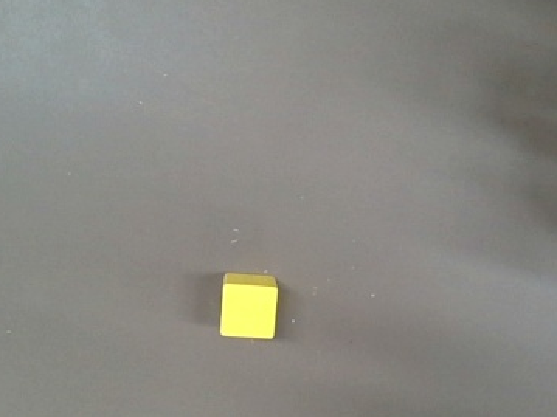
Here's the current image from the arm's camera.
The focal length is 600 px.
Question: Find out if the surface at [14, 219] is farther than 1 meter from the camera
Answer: no

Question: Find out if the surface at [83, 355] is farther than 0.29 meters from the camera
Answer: yes

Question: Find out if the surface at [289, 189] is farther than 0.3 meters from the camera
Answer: yes

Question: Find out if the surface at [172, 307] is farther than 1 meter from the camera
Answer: no

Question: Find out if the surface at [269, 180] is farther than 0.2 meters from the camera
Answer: yes

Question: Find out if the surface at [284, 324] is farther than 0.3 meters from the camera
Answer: yes

